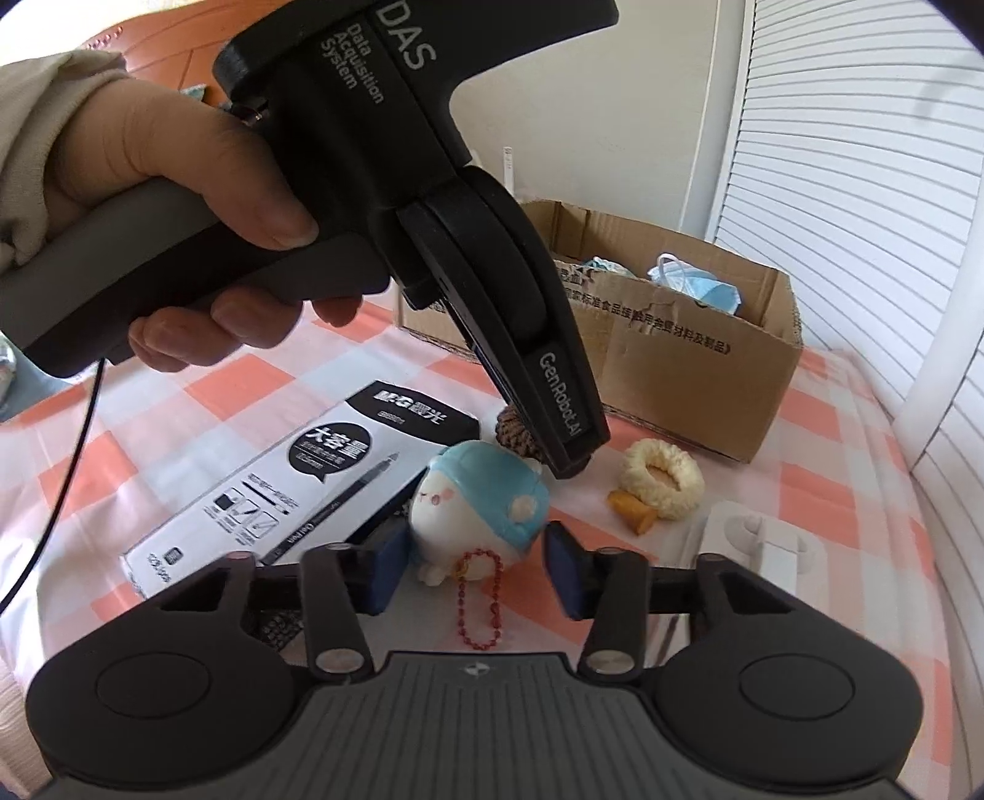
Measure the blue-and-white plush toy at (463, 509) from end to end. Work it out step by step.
True size ≈ 4.2 cm
Edges: (410, 523), (547, 489)
Size in pixels = √((547 − 410)² + (523 − 489)²) = 141 px
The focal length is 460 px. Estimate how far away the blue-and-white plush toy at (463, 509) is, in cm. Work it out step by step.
Depth = focal length × true size ÷ size in pixels = 460 × 4.2 ÷ 141 = 13.7 cm
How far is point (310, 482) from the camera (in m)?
0.167
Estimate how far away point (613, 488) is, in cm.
21.0
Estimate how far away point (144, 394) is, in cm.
23.8
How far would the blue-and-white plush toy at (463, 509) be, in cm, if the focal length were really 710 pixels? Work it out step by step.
Depth = focal length × true size ÷ size in pixels = 710 × 4.2 ÷ 141 = 21.1 cm
